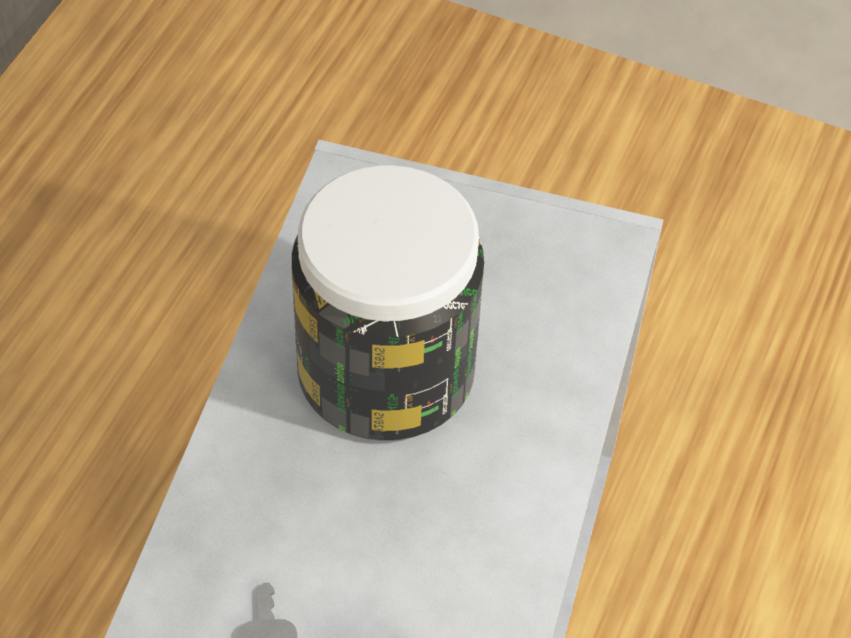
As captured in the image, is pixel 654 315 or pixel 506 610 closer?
pixel 506 610

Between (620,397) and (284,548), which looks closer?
(284,548)

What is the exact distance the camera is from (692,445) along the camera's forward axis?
3.650ft

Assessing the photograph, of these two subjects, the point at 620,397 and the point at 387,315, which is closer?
the point at 387,315

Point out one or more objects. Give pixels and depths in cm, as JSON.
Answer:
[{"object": "jar", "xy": [386, 301], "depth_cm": 74.7}]

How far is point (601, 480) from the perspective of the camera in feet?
3.566

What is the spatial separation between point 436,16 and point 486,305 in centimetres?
50.4

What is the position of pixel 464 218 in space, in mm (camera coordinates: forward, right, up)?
(774, 17, 44)

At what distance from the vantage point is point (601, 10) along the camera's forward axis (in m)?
2.249

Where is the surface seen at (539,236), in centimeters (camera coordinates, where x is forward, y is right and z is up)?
(91.1, 5.9, 4.3)

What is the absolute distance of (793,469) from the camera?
1.104 meters

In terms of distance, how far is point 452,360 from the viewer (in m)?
0.795

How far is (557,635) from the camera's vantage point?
1024mm

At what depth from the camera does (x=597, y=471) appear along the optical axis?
1.090 metres

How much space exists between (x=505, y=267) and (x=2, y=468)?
37.8 cm

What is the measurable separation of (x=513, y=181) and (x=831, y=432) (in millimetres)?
286

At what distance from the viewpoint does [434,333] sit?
0.767m

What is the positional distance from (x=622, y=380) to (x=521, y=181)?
0.832ft
